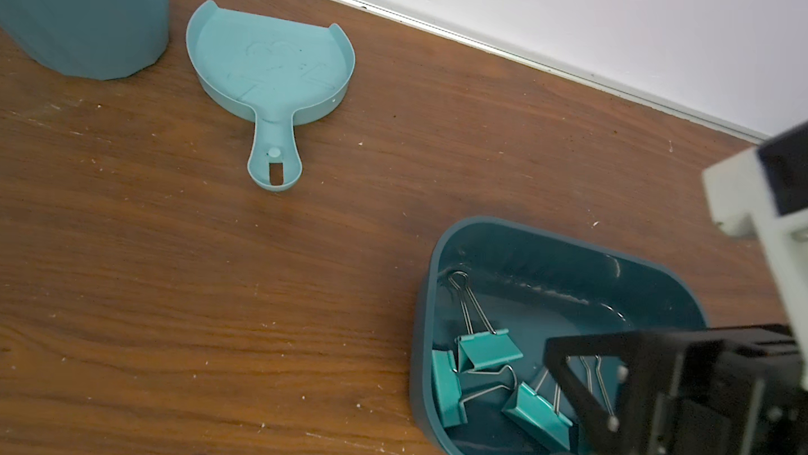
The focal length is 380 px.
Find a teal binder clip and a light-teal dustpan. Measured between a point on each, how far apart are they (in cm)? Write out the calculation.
Teal binder clip: pixel (540, 419), depth ≈ 29.6 cm
Light-teal dustpan: pixel (274, 70), depth ≈ 34.7 cm
Gap in the image plane ≈ 35.6 cm
Depth gap = 34.7 - 29.6 = 5.1 cm
Total distance = √(gap in the image plane² + depth gap²) = √(35.6² + 5.1²) = 36.0 cm
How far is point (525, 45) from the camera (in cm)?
48.1
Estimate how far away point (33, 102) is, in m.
0.285
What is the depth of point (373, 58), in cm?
40.6
